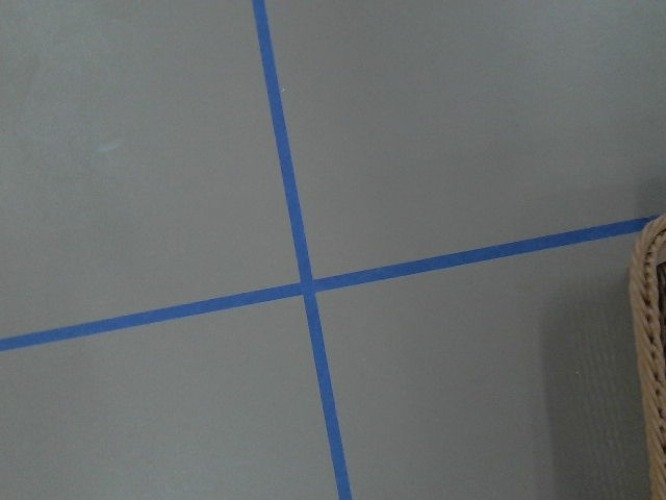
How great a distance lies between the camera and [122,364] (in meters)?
0.398

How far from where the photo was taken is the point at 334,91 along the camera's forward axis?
1.289ft

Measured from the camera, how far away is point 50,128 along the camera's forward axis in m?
0.406

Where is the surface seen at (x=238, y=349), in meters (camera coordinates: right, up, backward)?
(-0.076, -0.079, -0.392)

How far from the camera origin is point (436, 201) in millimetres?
386

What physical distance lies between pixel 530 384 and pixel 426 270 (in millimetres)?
120

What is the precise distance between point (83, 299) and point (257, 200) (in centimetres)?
16.7

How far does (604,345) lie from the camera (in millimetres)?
376

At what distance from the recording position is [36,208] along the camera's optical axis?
1.328ft

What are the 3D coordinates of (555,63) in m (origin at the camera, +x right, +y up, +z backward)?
(0.177, 0.150, -0.383)

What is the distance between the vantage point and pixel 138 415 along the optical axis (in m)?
0.396

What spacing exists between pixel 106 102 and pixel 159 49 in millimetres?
63

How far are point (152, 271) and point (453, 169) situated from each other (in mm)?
258

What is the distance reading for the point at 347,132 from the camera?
1.285 ft

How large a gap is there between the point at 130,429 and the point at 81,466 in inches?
2.05

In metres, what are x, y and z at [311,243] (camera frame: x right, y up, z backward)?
(-0.017, 0.007, -0.391)

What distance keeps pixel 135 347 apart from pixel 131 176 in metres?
0.141

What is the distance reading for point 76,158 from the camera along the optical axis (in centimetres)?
40.4
